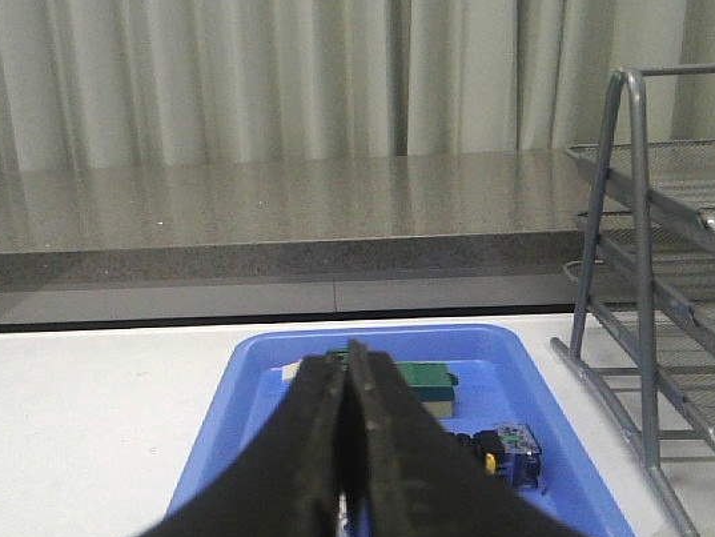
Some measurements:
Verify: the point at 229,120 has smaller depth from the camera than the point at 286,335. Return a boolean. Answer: False
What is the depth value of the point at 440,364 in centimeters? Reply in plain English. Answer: That's 56.8 cm.
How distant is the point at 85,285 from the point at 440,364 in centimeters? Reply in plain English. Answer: I get 42.9 cm.
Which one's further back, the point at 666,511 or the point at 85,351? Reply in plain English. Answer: The point at 85,351 is deeper.
